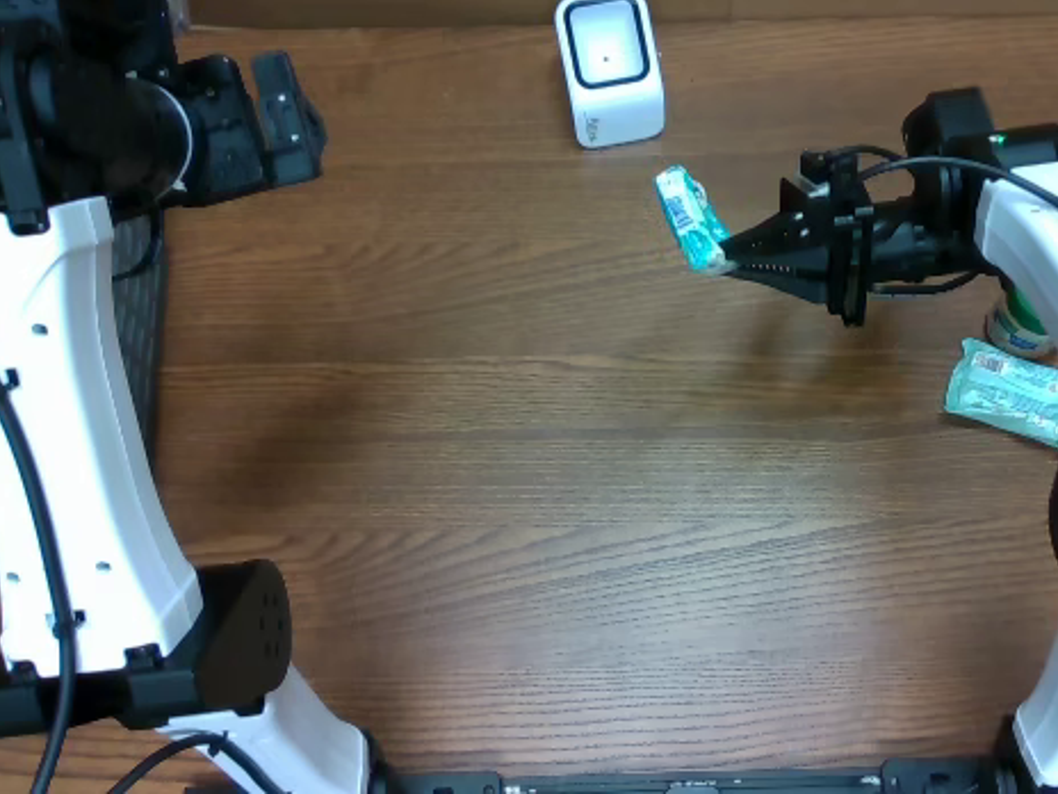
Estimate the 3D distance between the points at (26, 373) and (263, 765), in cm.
29.1
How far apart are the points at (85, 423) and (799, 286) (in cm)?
47.3
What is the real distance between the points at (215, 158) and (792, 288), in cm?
38.3
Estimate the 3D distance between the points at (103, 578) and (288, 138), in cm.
25.1
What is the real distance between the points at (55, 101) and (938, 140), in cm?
56.3
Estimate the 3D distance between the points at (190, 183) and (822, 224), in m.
0.403
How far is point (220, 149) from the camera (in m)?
0.521
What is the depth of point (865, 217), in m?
0.684
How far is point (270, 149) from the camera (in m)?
0.541
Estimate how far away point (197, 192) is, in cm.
52.4
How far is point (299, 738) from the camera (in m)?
0.586
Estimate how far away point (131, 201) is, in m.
0.525
